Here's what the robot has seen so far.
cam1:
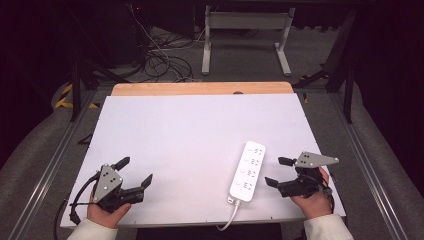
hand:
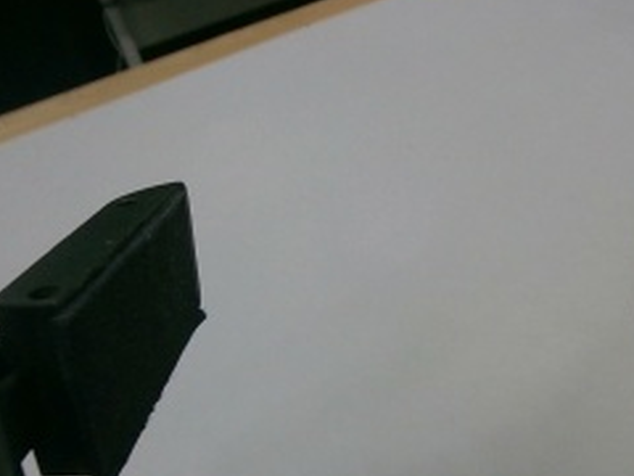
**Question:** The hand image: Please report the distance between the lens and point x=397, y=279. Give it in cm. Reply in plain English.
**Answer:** It's 25.2 centimetres away.

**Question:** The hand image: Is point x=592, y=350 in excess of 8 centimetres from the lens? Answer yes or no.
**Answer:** Yes

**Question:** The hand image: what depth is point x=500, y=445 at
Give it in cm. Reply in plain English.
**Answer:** Looks like 18.3 centimetres.

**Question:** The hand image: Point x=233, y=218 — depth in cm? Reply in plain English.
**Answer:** The camera is 31.2 centimetres from point x=233, y=218.

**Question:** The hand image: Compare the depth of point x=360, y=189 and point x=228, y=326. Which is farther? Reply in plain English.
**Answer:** I think point x=360, y=189.

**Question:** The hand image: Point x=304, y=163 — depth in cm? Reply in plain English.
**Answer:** The camera is 33.9 centimetres from point x=304, y=163.

